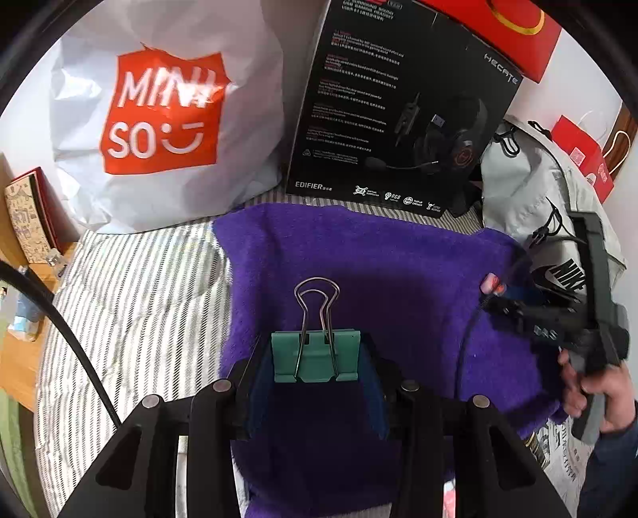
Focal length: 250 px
> Checking: how far is the surface at (331, 359) from my camera right now? Roughly is fine.
In camera coordinates, the surface at (331, 359) has a depth of 0.11 m.
> whether the surface at (487, 267) is farther from the viewer than the surface at (158, 205)
yes
> Of the two, the surface at (221, 218) and the surface at (176, 357), which is closest to the camera?
In the comparison between the surface at (221, 218) and the surface at (176, 357), the closer to the camera is the surface at (176, 357).
> How far is the surface at (410, 98) from where the picture was taken? Roughly is fine.
From the lens, the surface at (410, 98) is about 0.16 m away.
